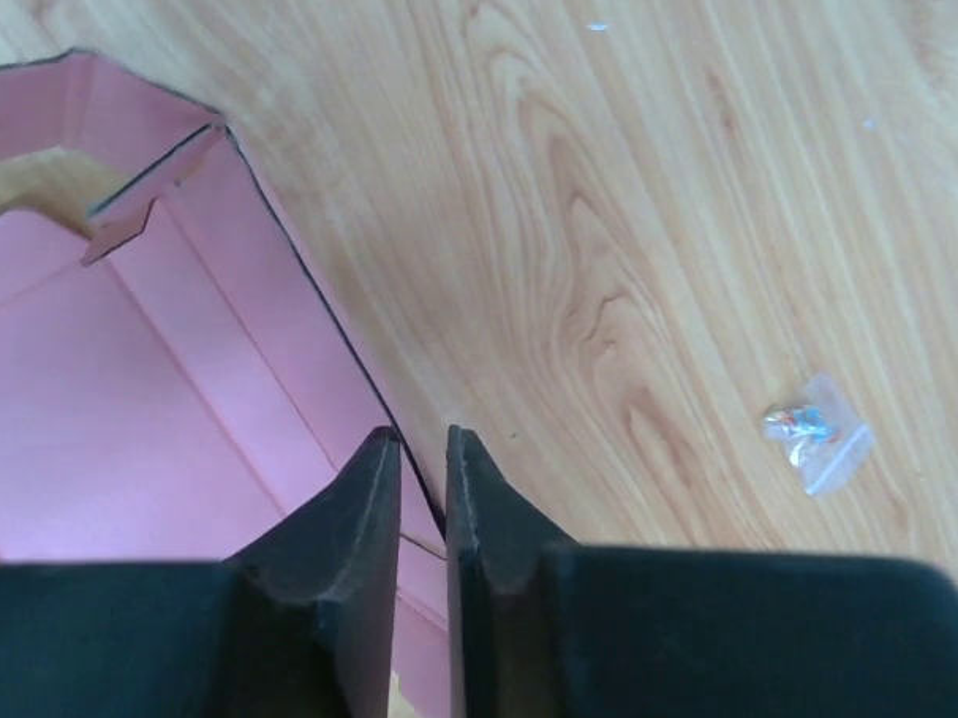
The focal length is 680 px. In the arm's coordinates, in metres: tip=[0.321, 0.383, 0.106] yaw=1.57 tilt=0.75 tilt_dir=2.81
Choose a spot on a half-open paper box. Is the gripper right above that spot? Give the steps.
Half-open paper box: at (70, 410)
Where the gripper would land: (335, 377)
Offset right in the picture ≈ -0.082 m
Offset up in the picture ≈ -0.006 m
Picture right, in the arm's axes = (cos(yaw), sin(yaw)) = (cos(1.57), sin(1.57)) = (0.001, 1.000)
Picture up, in the arm's axes = (-sin(yaw), cos(yaw)) = (-1.000, 0.001)
Move = offset right · picture right + offset up · picture up = -0.082 · (0.001, 1.000) + (-0.006) · (-1.000, 0.001) = (0.006, -0.082) m
New position = tip + move = (0.321, 0.383) + (0.006, -0.082) = (0.327, 0.301) m
Length of the move = √(0.006² + (-0.082)²) = 0.082 m
Lined up (within 0.02 m)? 0.082 ≥ 0.02, so no
